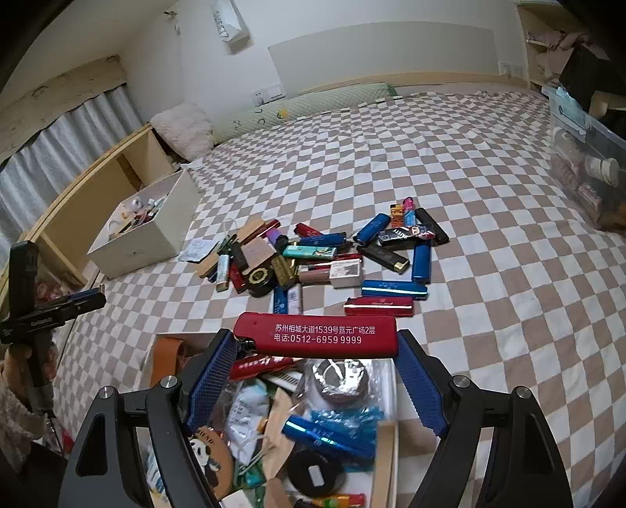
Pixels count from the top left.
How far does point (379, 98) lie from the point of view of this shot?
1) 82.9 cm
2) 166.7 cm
1
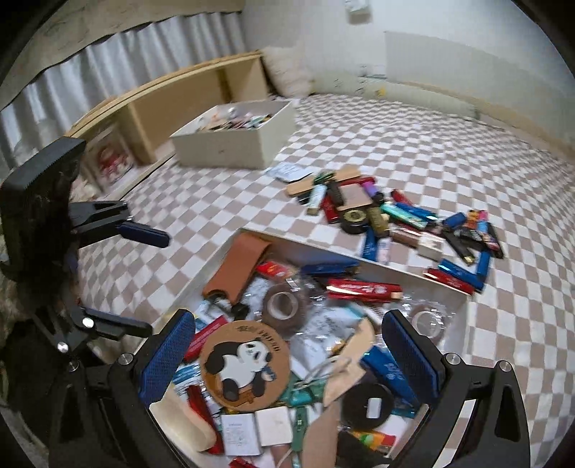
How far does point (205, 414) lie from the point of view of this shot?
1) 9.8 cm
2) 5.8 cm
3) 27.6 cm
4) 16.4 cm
4
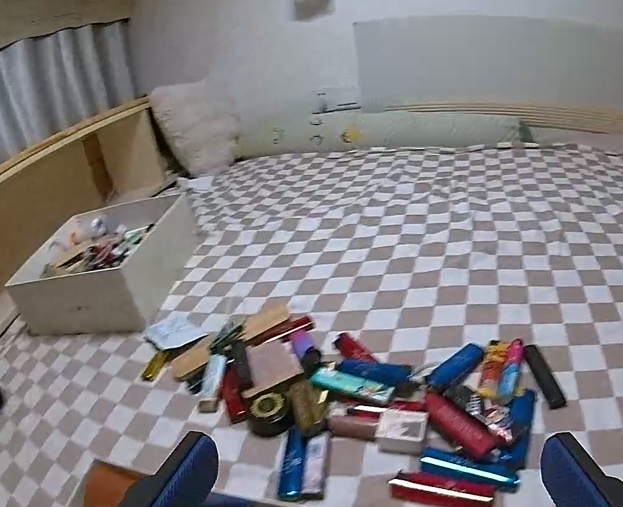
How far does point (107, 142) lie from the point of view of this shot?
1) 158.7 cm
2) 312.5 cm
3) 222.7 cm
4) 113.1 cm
4
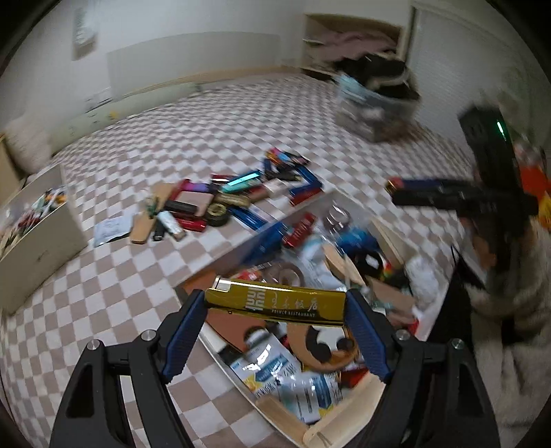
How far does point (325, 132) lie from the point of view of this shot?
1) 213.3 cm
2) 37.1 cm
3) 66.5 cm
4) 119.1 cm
3
